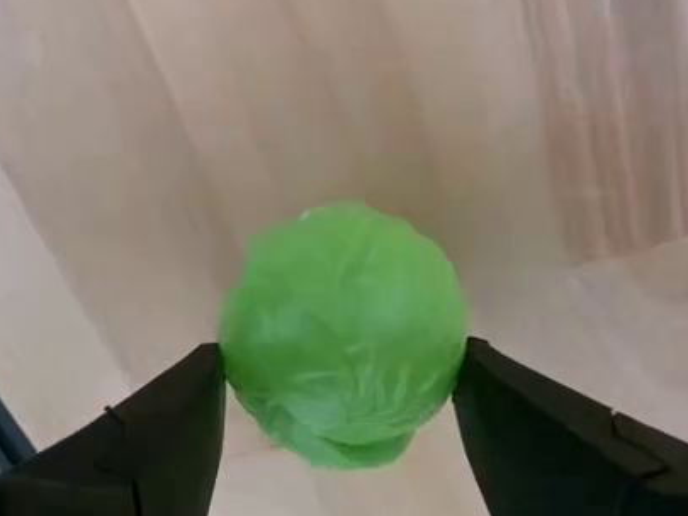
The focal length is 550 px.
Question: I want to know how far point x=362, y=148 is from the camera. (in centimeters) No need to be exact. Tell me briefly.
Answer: Relative to the camera, point x=362, y=148 sits at a depth of 10 cm.

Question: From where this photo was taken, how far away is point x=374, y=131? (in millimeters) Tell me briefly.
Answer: Looking through the camera, point x=374, y=131 is about 100 mm away.

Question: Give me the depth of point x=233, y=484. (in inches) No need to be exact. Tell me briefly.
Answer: Along the camera's viewing axis, point x=233, y=484 is 5 in out.

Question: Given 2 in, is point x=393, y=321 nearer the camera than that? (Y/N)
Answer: N

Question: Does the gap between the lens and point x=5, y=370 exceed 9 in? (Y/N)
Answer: N

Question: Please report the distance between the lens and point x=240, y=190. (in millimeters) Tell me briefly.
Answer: Point x=240, y=190 lies at roughly 103 mm from the camera.

